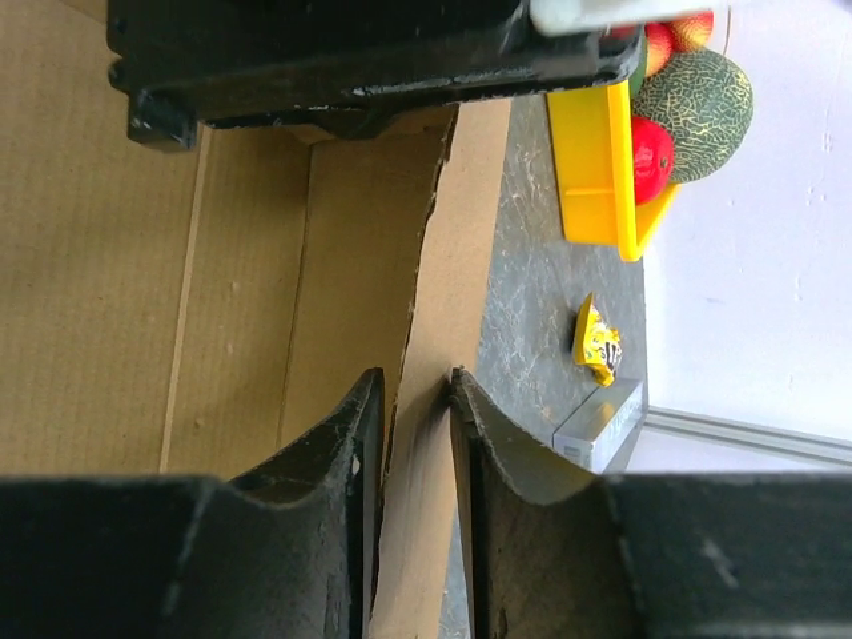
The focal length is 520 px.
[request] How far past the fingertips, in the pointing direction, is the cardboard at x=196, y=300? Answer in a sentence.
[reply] Measured along the approach axis, the fingertips are short of the cardboard at x=196, y=300 by 4.0 centimeters.
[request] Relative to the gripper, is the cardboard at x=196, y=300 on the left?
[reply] Yes
